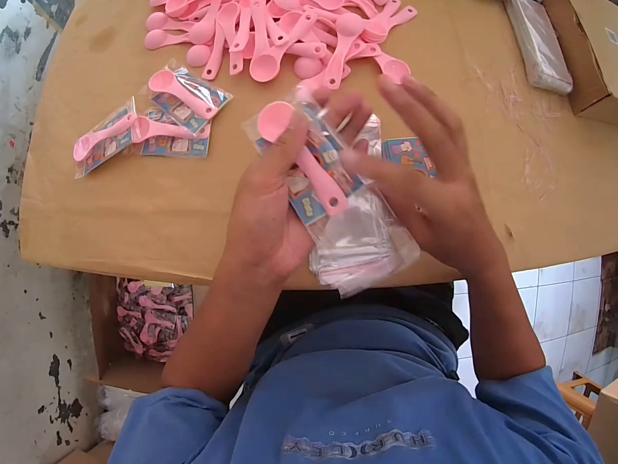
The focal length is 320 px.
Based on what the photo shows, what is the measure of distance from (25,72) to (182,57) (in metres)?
0.88

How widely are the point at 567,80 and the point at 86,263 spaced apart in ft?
2.47

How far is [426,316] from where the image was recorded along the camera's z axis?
0.50 metres

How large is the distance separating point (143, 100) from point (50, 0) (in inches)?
40.92

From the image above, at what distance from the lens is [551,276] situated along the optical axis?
49.53 inches

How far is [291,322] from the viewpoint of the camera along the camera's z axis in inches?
19.04

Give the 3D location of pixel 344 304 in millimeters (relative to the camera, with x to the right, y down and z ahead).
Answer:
(58, 115, 492)

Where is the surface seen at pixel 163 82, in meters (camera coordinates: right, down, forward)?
(-0.188, -0.192, 0.344)

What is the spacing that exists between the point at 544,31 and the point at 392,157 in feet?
1.28

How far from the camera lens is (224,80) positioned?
0.35m

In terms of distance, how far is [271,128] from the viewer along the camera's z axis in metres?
0.26

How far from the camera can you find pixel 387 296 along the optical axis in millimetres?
490

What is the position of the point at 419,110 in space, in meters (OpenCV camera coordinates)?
(0.080, -0.083, 0.200)

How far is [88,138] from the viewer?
0.34m

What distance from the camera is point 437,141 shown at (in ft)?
0.68

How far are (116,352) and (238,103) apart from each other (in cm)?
104.8

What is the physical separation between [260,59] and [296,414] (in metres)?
0.39

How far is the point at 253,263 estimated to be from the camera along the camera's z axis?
0.25m
